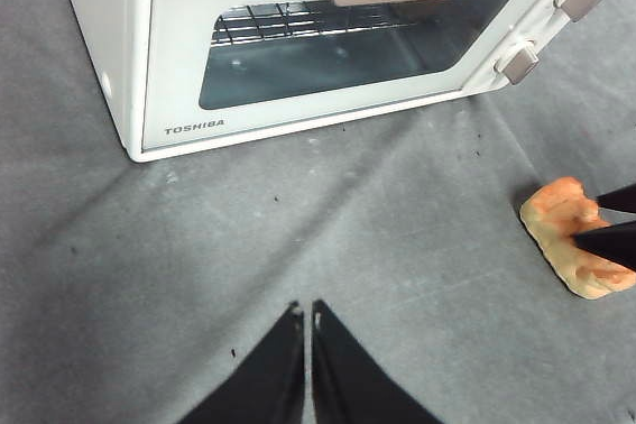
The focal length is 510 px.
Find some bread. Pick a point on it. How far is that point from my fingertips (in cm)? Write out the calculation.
Where the fingertips would meet: at (308, 297), depth ≈ 13.3 cm
Bread: at (559, 211), depth ≈ 43.6 cm
Forward = object depth - fingertip depth = 43.6 - 13.3 = 30.3 cm
Right of the fingertips ≈ 21.3 cm
Down from the fingertips ≈ -1.3 cm
Total distance = √(forward² + right² + down²) = √(30.3² + 21.3² + (-1.3)²) = 37.1 cm
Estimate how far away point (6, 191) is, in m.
0.338
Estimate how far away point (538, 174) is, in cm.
50.5
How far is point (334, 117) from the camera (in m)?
0.418
